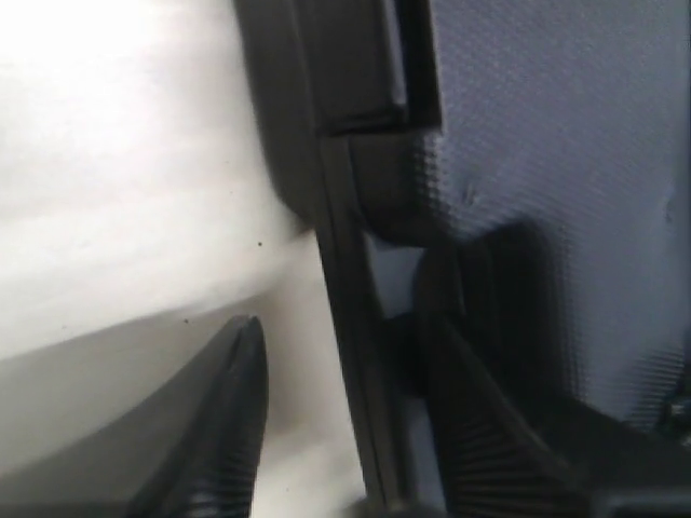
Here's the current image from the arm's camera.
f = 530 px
1. Please give distance of the surface at 441,163 from the surface at 390,435. No need to be exact.
About 0.06 meters
2. Please give distance of the surface at 123,362 from the surface at 171,121. No need to be exact.
About 0.06 meters
3. Please give distance of the surface at 281,179 from the surface at 544,339. No need to be exact.
About 0.08 meters
4. So how far away from us is the surface at 281,179 in this picture? No need to be exact.
About 0.14 meters
